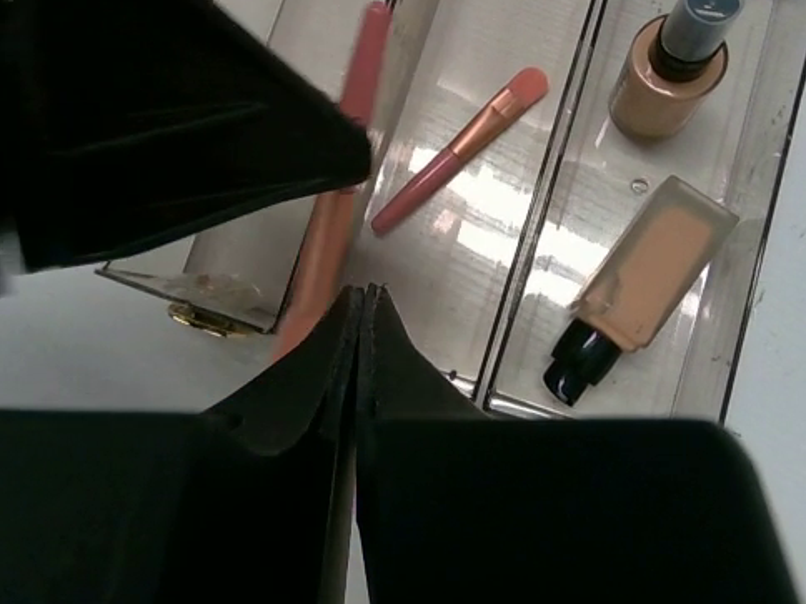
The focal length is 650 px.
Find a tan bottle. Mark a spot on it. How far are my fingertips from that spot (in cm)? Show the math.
Where the fingertips would meet: pixel (365, 303), depth ≈ 14.9 cm
Tan bottle: pixel (676, 62), depth ≈ 23.4 cm
Forward = object depth - fingertip depth = 23.4 - 14.9 = 8.5 cm
Right of the fingertips ≈ 10.9 cm
Down from the fingertips ≈ -7.8 cm
Total distance = sqrt(forward^2 + right^2 + down^2) = sqrt(8.5^2 + 10.9^2 + (-7.8)^2) = 15.9 cm
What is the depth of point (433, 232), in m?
0.306
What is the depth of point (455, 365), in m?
0.294
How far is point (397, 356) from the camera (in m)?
0.102
